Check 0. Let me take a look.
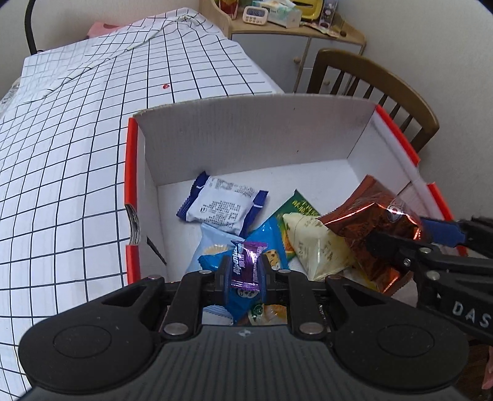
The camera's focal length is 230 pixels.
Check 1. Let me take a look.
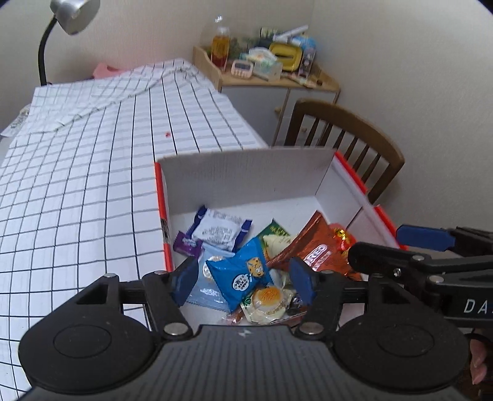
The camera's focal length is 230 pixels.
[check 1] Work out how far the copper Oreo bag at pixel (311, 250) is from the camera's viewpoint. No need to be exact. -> It's about 237 mm away.
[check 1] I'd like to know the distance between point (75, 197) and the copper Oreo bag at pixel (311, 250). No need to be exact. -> About 400 mm, straight-line.
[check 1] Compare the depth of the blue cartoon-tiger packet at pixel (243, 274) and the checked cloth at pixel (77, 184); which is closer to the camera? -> Looks like the blue cartoon-tiger packet.
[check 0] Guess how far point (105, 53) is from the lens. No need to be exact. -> Somewhere near 473 mm.
